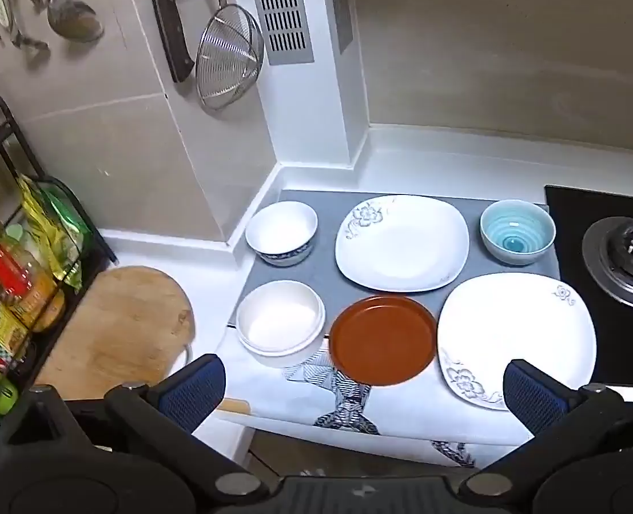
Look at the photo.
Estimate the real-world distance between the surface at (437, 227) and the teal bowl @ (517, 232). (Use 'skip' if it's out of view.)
13.4 centimetres.
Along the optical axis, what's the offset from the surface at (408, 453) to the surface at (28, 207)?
12.2 centimetres.
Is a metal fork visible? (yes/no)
No.
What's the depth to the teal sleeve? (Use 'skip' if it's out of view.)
skip
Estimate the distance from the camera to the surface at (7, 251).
60.3 centimetres.
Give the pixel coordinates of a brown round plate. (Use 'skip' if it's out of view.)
(382, 339)
